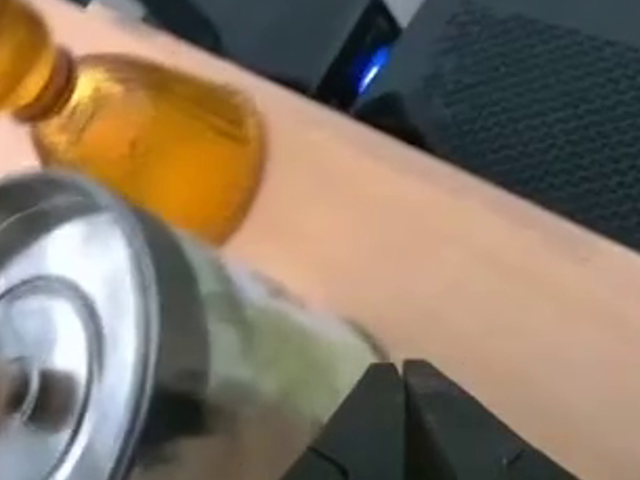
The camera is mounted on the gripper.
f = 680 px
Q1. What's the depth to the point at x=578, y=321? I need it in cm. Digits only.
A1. 15.2

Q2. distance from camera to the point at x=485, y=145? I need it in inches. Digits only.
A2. 21.5

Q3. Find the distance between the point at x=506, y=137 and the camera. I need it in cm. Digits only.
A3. 53.8

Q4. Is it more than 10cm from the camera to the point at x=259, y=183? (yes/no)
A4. yes

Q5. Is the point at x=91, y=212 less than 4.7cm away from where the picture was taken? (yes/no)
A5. no

